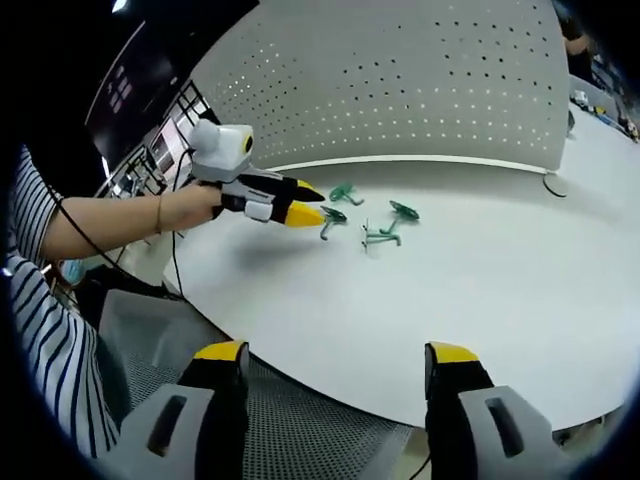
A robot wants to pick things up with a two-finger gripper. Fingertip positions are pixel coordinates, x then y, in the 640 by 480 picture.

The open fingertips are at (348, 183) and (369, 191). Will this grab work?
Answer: No

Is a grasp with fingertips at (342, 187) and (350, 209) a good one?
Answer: Yes

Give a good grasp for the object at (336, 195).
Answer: [[324, 196], [367, 200]]

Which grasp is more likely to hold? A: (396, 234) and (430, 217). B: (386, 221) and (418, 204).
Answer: B

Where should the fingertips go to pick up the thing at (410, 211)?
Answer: [[398, 224], [411, 203]]

